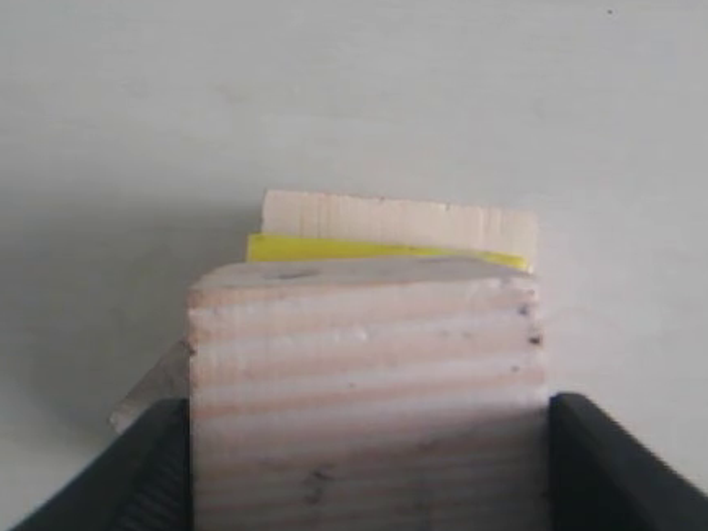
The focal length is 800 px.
(1) depth of the medium cube at pixel <371, 445>
(A) 6 cm
(B) 11 cm
(C) 20 cm
Solution: (B)
(2) depth of point <658, 134>
(A) 31 cm
(B) 228 cm
(C) 117 cm
(D) 60 cm
Solution: (A)
(3) depth of point <685, 221>
(A) 47 cm
(B) 30 cm
(C) 71 cm
(D) 109 cm
Solution: (B)
(4) depth of point <679, 420>
(A) 16 cm
(B) 31 cm
(C) 113 cm
(D) 59 cm
Solution: (B)
(5) depth of point <651, 489>
(A) 3 cm
(B) 9 cm
(C) 2 cm
(D) 5 cm
Solution: (B)
(6) depth of point <102, 307>
(A) 56 cm
(B) 20 cm
(C) 33 cm
Solution: (C)
(7) How much more distant from the viewpoint is point <347, 180> than point <396, 453>?
(A) 22 cm
(B) 82 cm
(C) 42 cm
Solution: (A)
